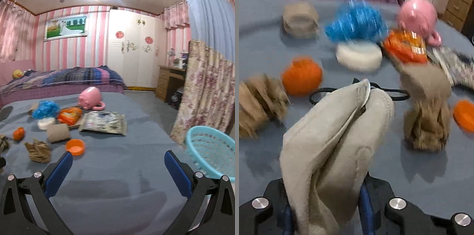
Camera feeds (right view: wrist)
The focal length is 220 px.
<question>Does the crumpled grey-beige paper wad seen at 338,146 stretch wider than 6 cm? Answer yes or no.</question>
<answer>no</answer>
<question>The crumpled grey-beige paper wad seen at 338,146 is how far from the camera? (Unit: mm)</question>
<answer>88</answer>
